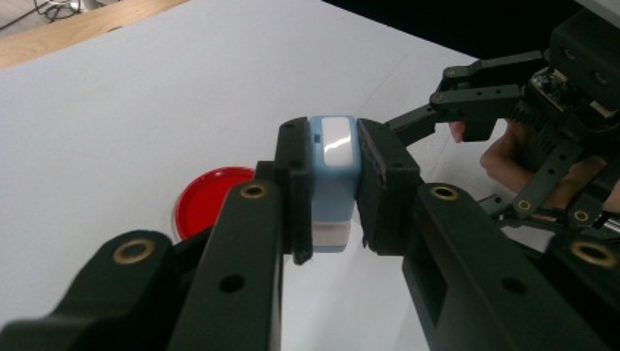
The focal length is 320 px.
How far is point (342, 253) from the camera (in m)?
0.222
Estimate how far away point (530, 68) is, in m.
0.189
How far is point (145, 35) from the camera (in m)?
0.370
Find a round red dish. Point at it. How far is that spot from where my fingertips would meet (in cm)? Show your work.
Where the fingertips would meet: pixel (324, 161), depth ≈ 10.8 cm
Round red dish: pixel (203, 195), depth ≈ 22.3 cm
Ahead = object depth - fingertip depth = 22.3 - 10.8 = 11.5 cm
Right of the fingertips ≈ -7.9 cm
Down from the fingertips ≈ 1.8 cm
Straight-line distance = sqrt(ahead^2 + right^2 + down^2) = sqrt(11.5^2 + (-7.9)^2 + 1.8^2) = 14.1 cm
